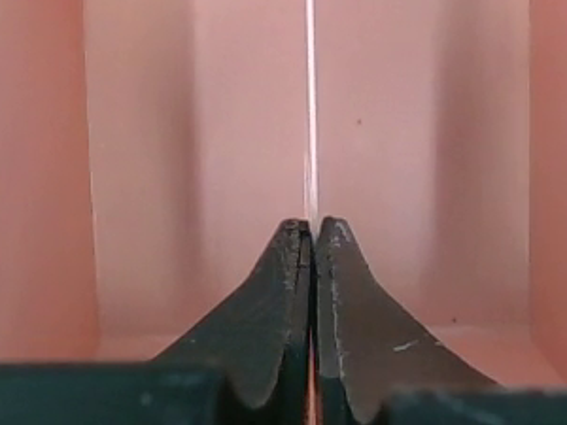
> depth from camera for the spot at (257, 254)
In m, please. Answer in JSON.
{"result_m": 0.196}
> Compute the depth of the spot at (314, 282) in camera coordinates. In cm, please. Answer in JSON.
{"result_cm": 11.2}
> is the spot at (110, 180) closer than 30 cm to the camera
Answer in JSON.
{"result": true}
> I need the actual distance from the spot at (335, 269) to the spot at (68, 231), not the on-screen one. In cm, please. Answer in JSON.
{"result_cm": 8.9}
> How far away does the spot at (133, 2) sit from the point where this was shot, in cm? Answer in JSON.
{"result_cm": 18.6}
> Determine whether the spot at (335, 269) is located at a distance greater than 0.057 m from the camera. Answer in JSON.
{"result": true}
